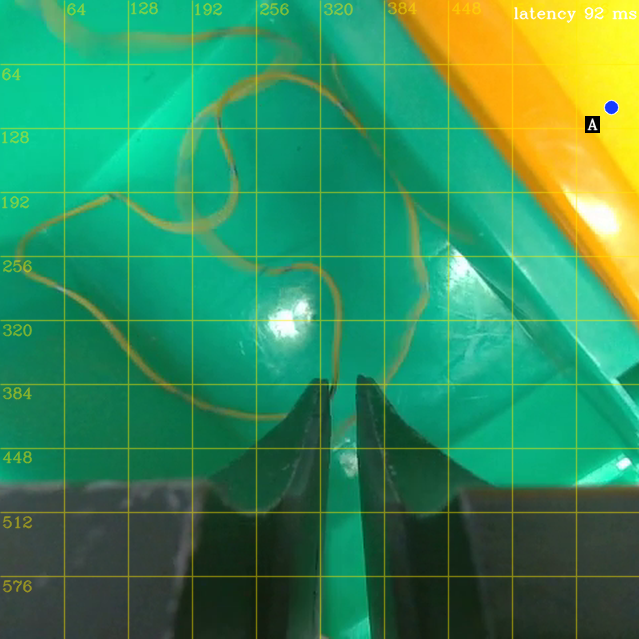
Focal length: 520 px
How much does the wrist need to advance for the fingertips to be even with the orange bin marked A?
5.7 cm.
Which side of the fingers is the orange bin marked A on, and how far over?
7.5 cm right.
